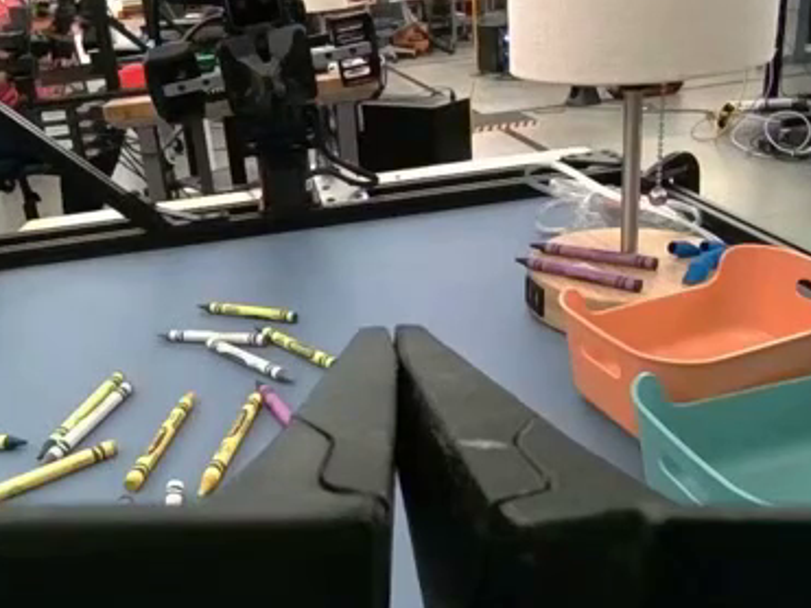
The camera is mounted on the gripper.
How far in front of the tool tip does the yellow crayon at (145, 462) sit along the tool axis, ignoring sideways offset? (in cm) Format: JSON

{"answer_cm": 22.6}

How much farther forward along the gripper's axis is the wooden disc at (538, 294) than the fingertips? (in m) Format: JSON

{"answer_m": 0.358}

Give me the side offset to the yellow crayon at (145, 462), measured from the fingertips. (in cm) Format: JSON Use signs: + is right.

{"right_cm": -10.8}

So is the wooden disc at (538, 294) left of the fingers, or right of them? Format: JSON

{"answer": "right"}

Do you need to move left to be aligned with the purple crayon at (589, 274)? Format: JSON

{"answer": false}

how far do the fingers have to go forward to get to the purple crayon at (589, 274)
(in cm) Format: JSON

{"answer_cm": 34.2}

